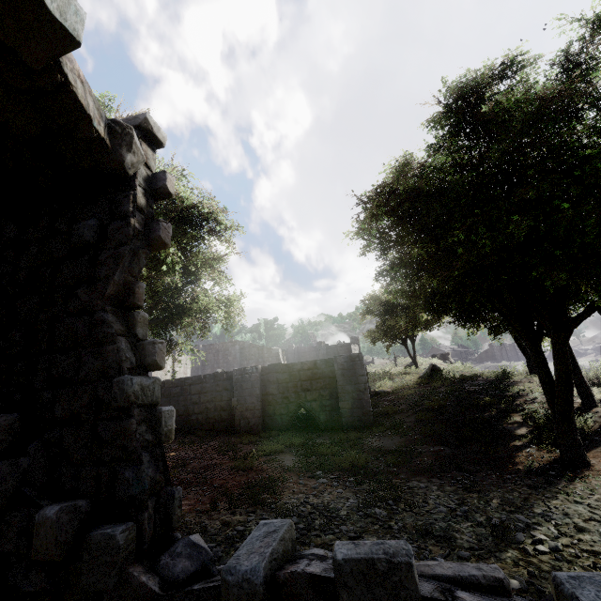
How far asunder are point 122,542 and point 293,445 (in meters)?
9.36

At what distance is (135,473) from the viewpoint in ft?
9.61

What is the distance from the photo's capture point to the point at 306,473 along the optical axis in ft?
26.6

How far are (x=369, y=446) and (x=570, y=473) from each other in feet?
17.2

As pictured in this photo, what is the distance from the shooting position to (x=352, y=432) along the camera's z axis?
1223 cm

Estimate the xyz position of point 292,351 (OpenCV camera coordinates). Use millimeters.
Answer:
(-1159, 7430, 43625)

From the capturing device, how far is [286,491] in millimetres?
7086

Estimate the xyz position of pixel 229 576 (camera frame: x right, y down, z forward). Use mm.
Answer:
(-516, 2005, 2186)

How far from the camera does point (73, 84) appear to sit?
3.02m

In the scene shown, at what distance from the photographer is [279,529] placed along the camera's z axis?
272 centimetres

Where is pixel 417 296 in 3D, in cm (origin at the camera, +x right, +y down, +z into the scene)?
(426, -15, 1094)

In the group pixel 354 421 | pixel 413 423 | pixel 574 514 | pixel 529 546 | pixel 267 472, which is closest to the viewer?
pixel 529 546

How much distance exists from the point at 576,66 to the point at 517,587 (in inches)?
393

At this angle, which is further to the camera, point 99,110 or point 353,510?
point 353,510

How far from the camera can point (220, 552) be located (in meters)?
4.63

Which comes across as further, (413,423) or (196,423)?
(196,423)

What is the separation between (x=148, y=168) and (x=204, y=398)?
42.0 feet

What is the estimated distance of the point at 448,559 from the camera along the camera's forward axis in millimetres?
4410

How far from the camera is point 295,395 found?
1405cm

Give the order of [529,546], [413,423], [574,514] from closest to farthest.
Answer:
[529,546]
[574,514]
[413,423]

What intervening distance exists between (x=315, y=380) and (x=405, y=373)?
52.9 ft

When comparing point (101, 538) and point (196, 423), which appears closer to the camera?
point (101, 538)

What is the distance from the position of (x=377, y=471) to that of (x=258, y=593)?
22.4ft
